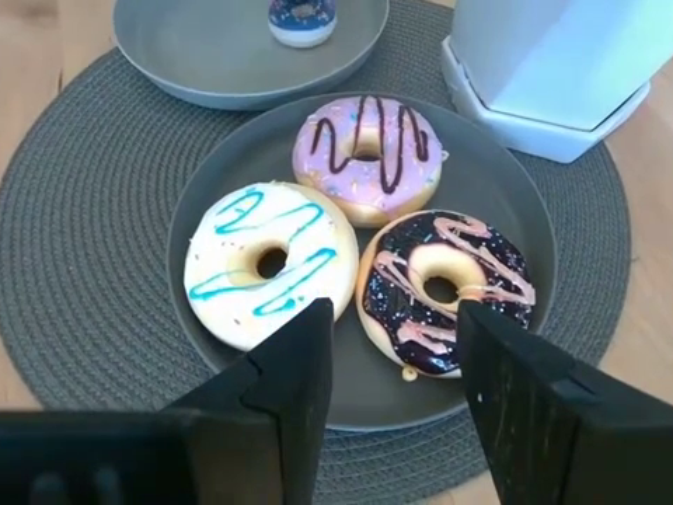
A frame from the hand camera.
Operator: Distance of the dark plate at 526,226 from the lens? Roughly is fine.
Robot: 25 cm.
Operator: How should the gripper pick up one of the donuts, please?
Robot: Gently, with a light grip.
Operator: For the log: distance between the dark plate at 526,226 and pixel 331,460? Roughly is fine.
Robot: 16 cm.
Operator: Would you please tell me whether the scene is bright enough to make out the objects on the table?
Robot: Yes, the scene is well lit and the objects are easy to make out.
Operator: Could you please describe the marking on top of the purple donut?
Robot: It has a dark brown zigzag drizzle across its top.
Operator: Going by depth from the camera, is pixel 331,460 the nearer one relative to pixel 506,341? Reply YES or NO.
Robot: NO.
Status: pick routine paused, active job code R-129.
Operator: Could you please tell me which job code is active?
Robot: The active job code is R-129.
